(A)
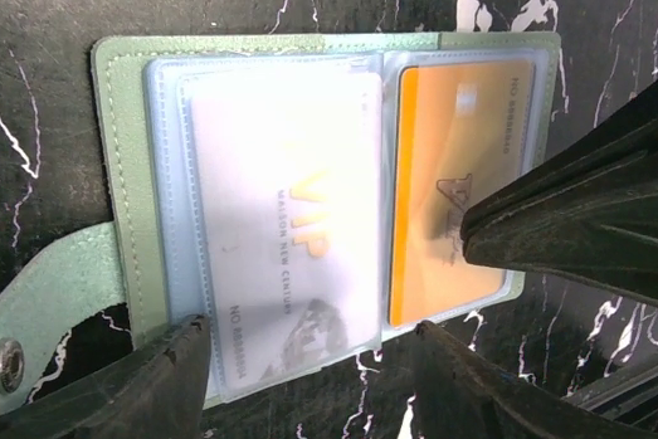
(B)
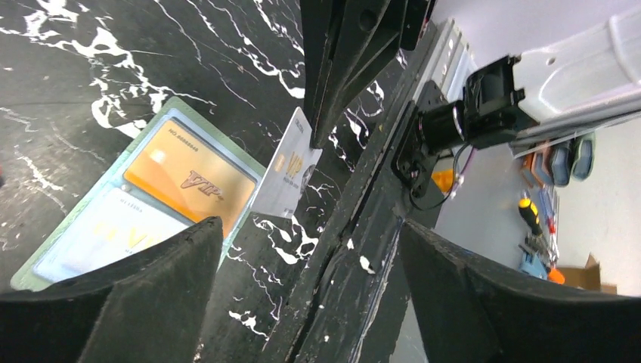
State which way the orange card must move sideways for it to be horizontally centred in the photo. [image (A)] left
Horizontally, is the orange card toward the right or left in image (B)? left
